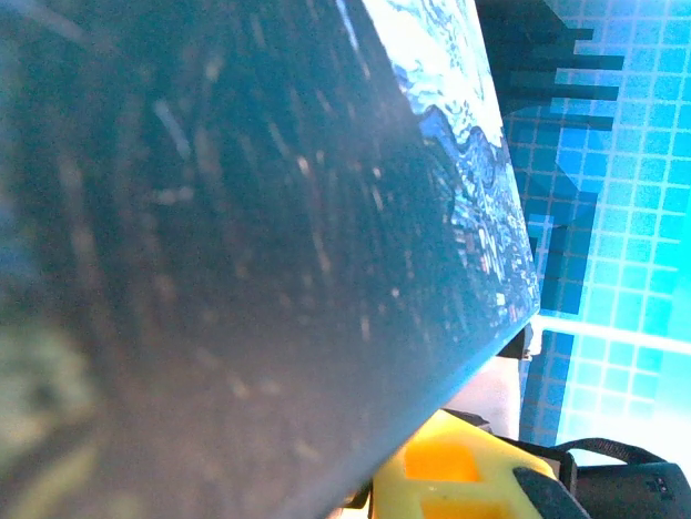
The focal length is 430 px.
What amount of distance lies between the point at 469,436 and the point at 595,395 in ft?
2.12

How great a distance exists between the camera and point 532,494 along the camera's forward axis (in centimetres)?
5.5

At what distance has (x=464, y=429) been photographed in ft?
0.24

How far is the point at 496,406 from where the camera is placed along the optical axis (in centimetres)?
18.8

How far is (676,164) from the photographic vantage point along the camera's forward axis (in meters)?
0.58

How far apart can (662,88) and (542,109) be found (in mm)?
153

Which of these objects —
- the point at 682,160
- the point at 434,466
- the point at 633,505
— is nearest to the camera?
the point at 434,466

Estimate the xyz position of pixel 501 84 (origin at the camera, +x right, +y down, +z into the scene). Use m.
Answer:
(0.234, -0.261, 0.642)

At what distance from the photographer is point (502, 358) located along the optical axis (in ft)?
0.65

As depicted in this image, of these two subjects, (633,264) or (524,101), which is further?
(524,101)

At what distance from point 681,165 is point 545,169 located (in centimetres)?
17.1

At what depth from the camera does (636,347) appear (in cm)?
59.1

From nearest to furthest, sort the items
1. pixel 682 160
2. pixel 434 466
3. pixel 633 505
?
pixel 434 466
pixel 633 505
pixel 682 160

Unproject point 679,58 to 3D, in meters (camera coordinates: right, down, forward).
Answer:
(0.454, -0.274, 0.583)

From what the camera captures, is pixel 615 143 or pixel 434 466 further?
pixel 615 143

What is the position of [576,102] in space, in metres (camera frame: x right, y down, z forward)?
(0.331, -0.225, 0.615)

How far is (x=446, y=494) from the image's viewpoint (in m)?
0.06

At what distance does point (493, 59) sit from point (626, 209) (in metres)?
0.29

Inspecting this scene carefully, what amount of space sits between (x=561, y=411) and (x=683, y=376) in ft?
0.53

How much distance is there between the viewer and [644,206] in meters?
0.59

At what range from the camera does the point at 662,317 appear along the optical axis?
583 millimetres

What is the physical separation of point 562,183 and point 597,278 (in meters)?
0.14

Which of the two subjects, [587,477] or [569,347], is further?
[569,347]
